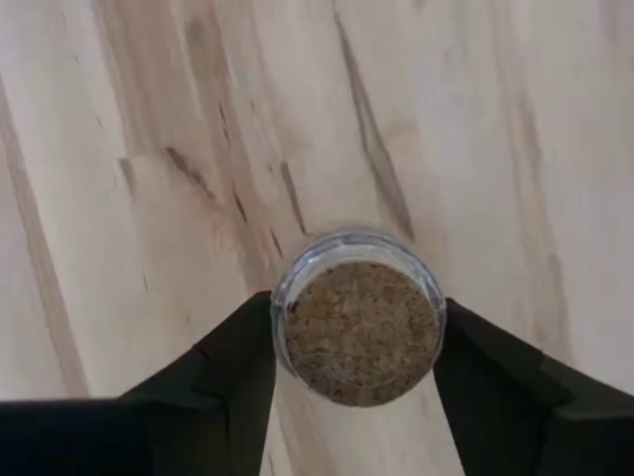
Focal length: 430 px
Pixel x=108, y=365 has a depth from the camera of 0.203 meters.
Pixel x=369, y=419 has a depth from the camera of 0.196 meters.
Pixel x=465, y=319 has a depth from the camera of 0.091 meters.
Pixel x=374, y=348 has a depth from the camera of 0.089 meters.
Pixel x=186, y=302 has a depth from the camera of 0.196 meters.
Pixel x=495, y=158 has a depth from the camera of 0.179 meters.
